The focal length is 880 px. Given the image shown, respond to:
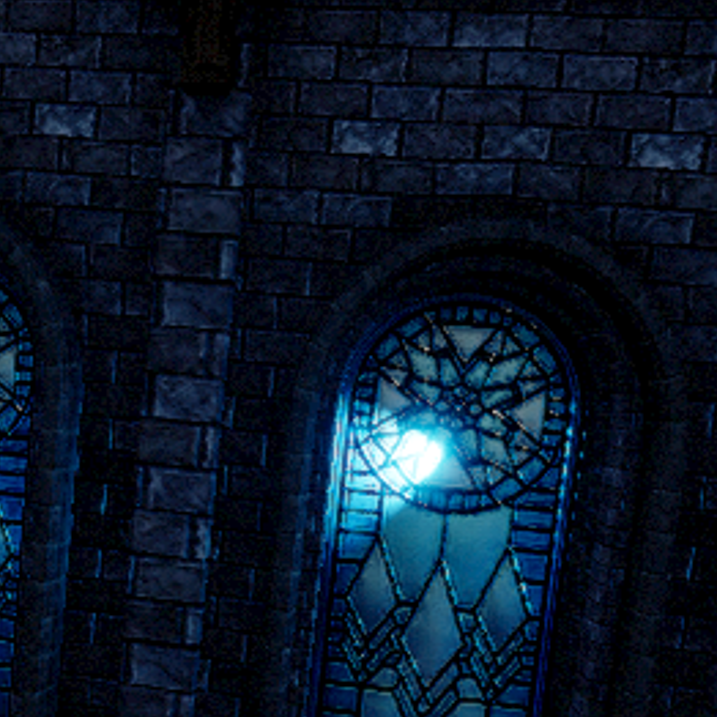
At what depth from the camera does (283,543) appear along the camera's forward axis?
433 cm

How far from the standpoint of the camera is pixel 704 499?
189 inches

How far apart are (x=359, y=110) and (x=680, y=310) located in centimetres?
186

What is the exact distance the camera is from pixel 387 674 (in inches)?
198

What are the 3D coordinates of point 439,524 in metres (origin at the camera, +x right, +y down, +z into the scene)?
(0.42, 0.94, 5.07)

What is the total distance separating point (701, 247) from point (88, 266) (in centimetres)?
305

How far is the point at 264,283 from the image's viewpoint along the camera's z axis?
4633mm

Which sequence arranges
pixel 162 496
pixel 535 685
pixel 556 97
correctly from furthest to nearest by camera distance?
pixel 535 685
pixel 556 97
pixel 162 496

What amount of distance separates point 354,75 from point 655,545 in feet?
8.95

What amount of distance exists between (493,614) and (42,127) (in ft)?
12.0

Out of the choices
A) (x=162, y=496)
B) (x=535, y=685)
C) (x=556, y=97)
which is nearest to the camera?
(x=162, y=496)

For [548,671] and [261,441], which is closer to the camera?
[261,441]

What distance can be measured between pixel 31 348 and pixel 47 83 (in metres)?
1.45

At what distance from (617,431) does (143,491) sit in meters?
2.42

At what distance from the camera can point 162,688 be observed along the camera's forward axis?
446cm

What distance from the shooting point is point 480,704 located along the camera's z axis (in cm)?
506

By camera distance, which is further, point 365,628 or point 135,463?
point 365,628

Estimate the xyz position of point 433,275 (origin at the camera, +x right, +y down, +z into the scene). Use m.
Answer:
(0.33, -0.40, 4.64)

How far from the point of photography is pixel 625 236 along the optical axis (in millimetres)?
4787

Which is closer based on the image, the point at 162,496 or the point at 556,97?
the point at 162,496

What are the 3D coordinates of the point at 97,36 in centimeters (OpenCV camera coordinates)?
(-139, -167, 459)

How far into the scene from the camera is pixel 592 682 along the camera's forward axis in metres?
4.66

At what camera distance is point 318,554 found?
15.0 feet
